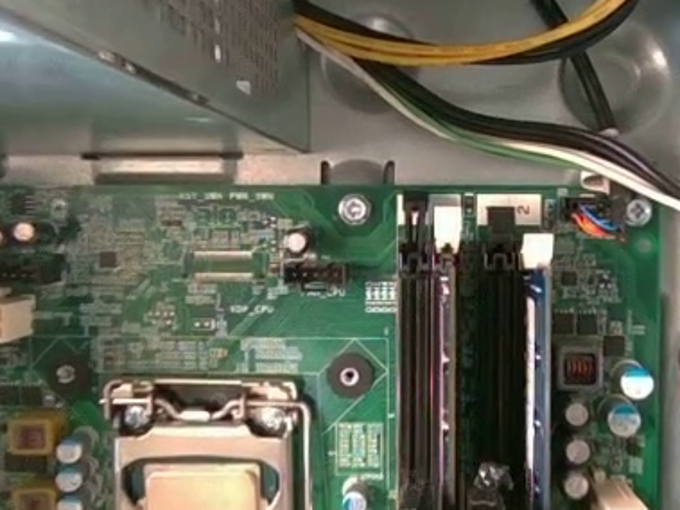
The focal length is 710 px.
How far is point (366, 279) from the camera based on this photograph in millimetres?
185

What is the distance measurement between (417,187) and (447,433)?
0.06 metres

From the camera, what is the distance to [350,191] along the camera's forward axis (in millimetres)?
184

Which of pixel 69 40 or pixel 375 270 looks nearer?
pixel 69 40

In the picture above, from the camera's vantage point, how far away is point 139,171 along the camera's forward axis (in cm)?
19.5

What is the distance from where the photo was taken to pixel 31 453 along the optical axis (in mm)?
194

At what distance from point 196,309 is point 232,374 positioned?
0.76 inches

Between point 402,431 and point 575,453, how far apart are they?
0.04 meters

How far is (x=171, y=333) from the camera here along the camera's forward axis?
19.1 cm

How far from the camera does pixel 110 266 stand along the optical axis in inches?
7.56

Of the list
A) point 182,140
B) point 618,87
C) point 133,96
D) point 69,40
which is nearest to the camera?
point 69,40

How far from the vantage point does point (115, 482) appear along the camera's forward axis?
0.624 feet

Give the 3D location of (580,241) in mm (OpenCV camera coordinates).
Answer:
(62, -3, 178)

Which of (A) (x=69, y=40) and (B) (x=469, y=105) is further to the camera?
(B) (x=469, y=105)

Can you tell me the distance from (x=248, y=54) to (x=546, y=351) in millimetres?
89

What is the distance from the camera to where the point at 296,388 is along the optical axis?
0.617ft

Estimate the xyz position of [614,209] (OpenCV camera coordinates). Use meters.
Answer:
(0.070, -0.012, 0.175)
